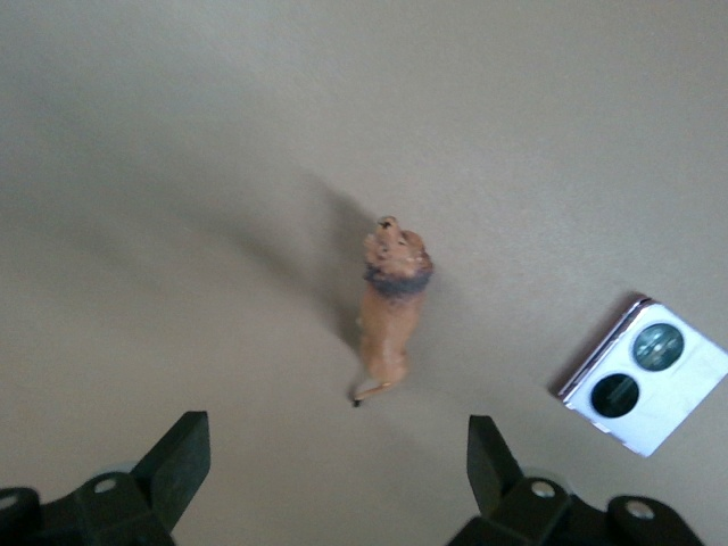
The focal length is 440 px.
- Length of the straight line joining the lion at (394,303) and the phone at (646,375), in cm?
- The distance is about 18.4 cm.
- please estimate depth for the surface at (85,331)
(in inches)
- Somewhere near 10.8 in.
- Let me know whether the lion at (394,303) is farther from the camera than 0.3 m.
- No.
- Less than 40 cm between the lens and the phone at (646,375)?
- Yes.
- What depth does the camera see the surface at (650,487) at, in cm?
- I'd estimate 30.8 cm.
